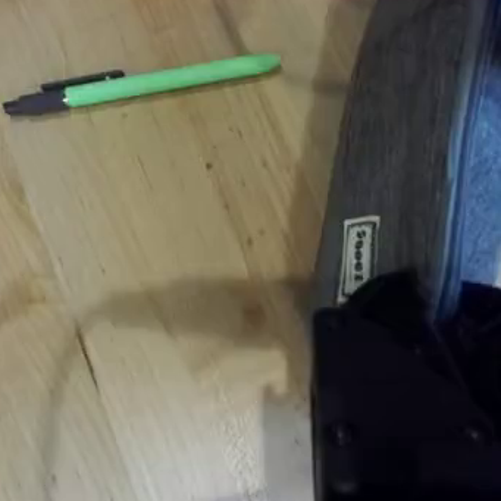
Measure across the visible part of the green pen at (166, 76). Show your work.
Actual size ~ 14.8 cm
Edges: (3, 106), (277, 56)
Apparent size = sqrt((277 - 3)**2 + (106 - 56)**2) = 279 px
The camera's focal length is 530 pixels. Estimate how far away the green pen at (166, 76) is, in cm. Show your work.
Distance = focal length * actual size / apparent size = 530 * 14.8 / 279 = 28.1 cm
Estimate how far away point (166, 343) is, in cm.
26.9
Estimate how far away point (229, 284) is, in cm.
27.3
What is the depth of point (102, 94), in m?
0.28
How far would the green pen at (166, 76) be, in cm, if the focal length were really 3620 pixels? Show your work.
Distance = focal length * actual size / apparent size = 3620 * 14.8 / 279 = 192.0 cm
